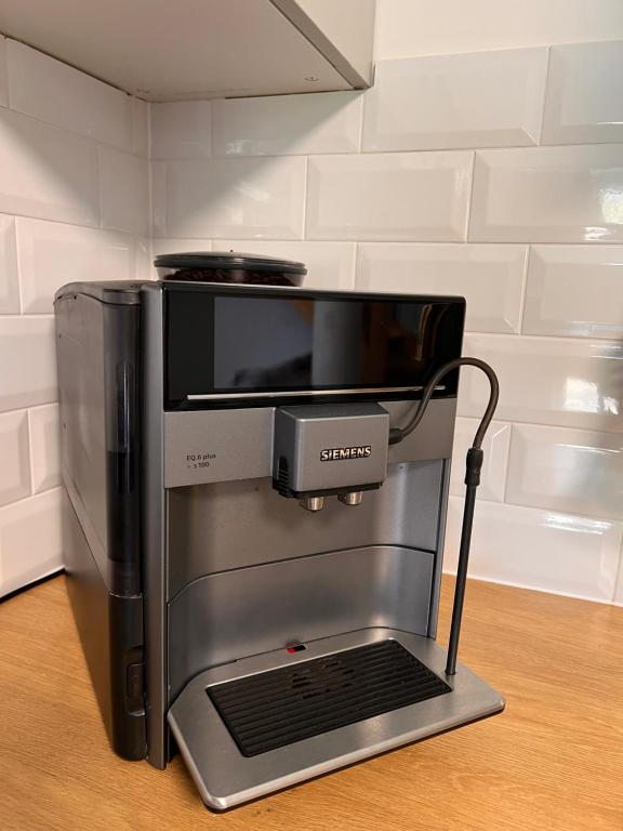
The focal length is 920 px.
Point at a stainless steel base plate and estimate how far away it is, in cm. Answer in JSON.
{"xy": [320, 749], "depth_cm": 68.2}
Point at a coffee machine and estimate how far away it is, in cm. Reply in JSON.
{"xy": [263, 516], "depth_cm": 74.8}
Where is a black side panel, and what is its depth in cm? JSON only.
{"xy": [104, 501], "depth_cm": 69.0}
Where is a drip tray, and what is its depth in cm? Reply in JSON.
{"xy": [318, 710], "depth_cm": 72.0}
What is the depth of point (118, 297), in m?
0.64
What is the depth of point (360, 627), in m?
0.83
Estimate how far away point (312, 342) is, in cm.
69.6
